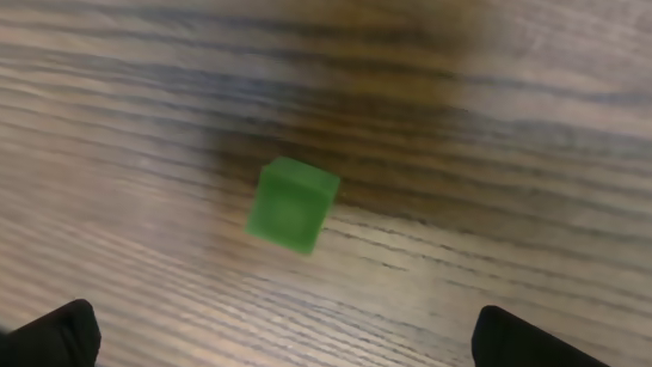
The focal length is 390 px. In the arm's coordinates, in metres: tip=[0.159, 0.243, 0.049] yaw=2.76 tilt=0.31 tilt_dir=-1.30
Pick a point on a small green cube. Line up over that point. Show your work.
Small green cube: pixel (294, 206)
Where the gripper would land: (317, 237)
Gap right in the image ≈ -0.006 m
Gap up in the image ≈ 0.020 m
Image right, in the arm's axes = (cos(yaw), sin(yaw)) = (cos(2.76), sin(2.76)) = (-0.928, 0.372)
Image up, in the arm's axes = (-sin(yaw), cos(yaw)) = (-0.372, -0.928)
Move = gap right * image right + gap up * image up = -0.006 * (-0.928, 0.372) + 0.020 * (-0.372, -0.928) = (-0.002, -0.021) m
New position = tip + move = (0.159, 0.243) + (-0.002, -0.021) = (0.157, 0.222) m
Length of the move = sqrt((-0.002)^2 + (-0.021)^2) = 0.021 m
Lined up before moving (within 0.02 m)? 0.021 >= 0.02, so no
